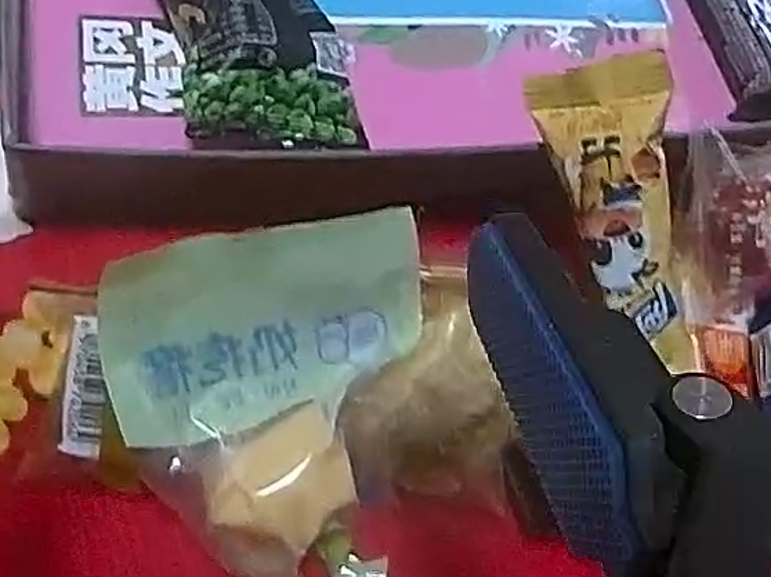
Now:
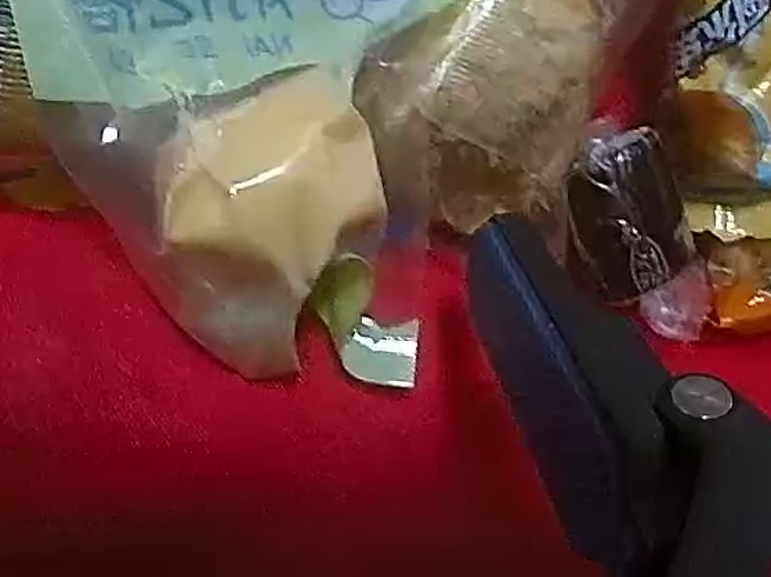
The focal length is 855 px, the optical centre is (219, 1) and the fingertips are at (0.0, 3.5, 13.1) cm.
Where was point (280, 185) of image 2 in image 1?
[286, 492]
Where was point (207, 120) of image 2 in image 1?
[238, 449]
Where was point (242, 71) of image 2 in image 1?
[262, 410]
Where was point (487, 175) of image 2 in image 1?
[438, 459]
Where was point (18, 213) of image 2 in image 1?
[106, 493]
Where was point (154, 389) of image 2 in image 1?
out of view
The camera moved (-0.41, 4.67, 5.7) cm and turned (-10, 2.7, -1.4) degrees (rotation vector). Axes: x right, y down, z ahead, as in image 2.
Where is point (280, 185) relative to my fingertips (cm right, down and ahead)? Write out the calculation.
Match in image 1: (286, 492)
Lens distortion: too large to triangulate
Depth by eye ≈ 10.7 cm
Right of the camera = (x - centre x) × depth / focal length = (280 - 219) × 10.7 / 855 = 0.8 cm
Down from the camera = (y - centre y) × depth / focal length = (185 - 1) × 10.7 / 855 = 2.3 cm
Offset = (right, down, depth) - fingertips = (0.8, 2.3, 10.7) - (0.0, 3.5, 13.1) = (0.8, -1.2, -2.4) cm
Between the fingers? maybe
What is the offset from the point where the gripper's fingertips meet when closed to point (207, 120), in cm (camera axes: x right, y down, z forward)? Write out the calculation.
Match in image 1: (238, 449)
Lens distortion: too large to triangulate
Depth by eye ≈ 11.1 cm
Right of the camera = (x - centre x) × depth / focal length = (207 - 219) × 11.1 / 855 = -0.2 cm
Down from the camera = (y - centre y) × depth / focal length = (120 - 1) × 11.1 / 855 = 1.5 cm
Offset = (right, down, depth) - fingertips = (-0.2, 1.5, 11.1) - (0.0, 3.5, 13.1) = (-0.2, -2.0, -2.0) cm
Between the fingers? no
